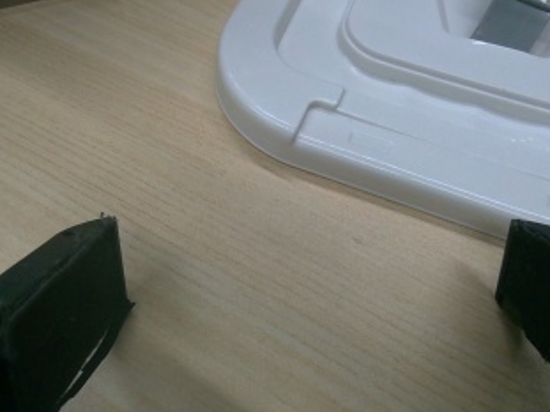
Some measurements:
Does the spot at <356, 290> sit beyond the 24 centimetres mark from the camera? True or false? False
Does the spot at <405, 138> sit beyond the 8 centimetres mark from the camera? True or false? True
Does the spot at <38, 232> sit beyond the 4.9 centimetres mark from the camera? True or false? True
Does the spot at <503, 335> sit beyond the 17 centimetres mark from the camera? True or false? False
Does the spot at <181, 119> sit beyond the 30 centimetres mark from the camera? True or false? False
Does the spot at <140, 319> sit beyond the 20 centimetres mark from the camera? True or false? False
